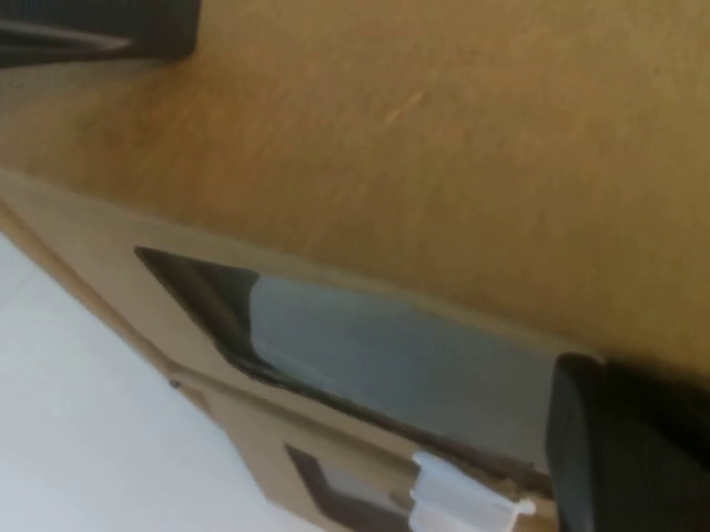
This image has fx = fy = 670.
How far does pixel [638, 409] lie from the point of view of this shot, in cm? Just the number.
9
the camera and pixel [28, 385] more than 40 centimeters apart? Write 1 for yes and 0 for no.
1
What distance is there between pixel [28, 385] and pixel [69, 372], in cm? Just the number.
3
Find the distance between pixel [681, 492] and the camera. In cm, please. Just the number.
7
